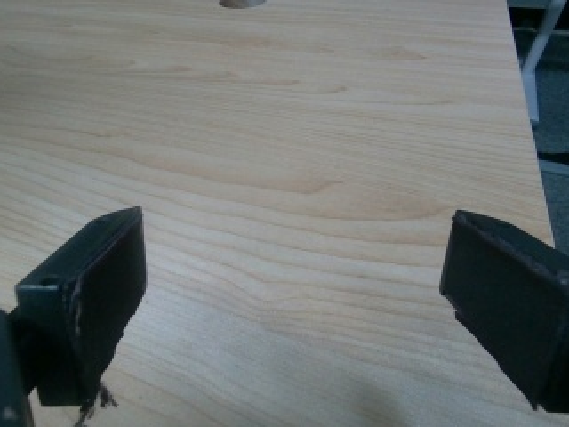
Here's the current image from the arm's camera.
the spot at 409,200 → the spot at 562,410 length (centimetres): 12.0
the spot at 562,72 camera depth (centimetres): 159.1
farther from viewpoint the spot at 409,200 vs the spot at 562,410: spot at 409,200
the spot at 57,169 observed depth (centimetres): 19.9
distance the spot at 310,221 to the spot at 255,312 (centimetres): 5.1
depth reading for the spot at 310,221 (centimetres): 17.3
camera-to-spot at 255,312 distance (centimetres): 14.1
